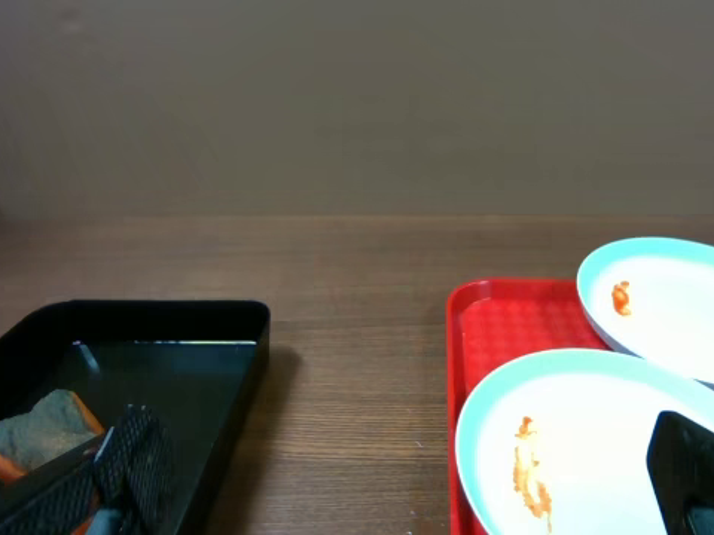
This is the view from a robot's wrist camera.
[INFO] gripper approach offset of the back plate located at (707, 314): 27.6 cm
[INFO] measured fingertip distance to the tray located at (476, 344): 29.9 cm
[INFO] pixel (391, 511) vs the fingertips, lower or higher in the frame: lower
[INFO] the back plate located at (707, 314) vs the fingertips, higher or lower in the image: higher
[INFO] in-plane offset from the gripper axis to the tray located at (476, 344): 5.3 cm to the right, 15.3 cm down
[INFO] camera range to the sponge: 27.1 cm
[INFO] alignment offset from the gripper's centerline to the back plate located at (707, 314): 25.0 cm to the right, 14.0 cm down
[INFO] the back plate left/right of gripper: right
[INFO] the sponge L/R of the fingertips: left
